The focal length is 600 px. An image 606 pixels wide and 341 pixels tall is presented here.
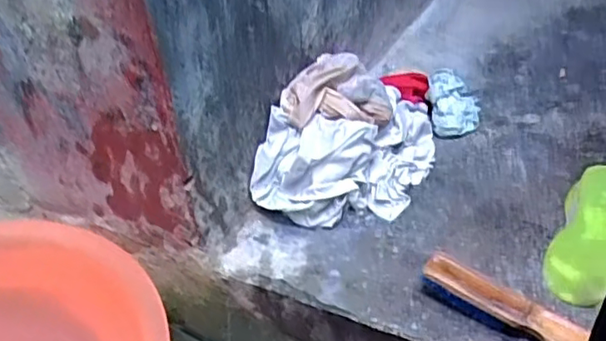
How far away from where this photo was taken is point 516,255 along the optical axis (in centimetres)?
68.7

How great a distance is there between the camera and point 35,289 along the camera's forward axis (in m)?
0.74

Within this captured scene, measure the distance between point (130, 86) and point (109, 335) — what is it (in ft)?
0.94

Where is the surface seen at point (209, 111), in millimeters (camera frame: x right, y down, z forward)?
(-104, -66, 666)

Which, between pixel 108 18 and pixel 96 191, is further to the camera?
pixel 96 191

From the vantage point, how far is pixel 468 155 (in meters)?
0.86

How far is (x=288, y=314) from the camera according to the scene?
2.240 ft

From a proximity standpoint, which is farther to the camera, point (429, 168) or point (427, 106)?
point (427, 106)

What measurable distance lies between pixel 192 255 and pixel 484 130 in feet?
1.57

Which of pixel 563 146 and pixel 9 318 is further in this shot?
pixel 563 146

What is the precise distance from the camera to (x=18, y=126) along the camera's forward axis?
30.04 inches

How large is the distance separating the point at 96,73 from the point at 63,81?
6.2 cm

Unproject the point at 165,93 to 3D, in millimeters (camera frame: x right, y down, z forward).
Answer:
(-137, -76, 599)

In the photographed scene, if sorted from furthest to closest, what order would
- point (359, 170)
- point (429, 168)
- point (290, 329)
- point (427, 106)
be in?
point (427, 106), point (429, 168), point (359, 170), point (290, 329)

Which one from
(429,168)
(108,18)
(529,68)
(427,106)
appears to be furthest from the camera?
(529,68)

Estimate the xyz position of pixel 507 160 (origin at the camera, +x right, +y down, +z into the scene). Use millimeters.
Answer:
(288, -15, 848)

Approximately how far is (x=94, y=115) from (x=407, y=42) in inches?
27.89

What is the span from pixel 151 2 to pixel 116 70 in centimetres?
9.6

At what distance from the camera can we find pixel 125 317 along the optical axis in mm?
682

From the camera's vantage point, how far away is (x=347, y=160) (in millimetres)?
760

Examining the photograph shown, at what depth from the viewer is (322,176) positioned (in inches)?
29.77

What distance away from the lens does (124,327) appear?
2.227 feet

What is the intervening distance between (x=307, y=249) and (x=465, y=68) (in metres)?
0.52
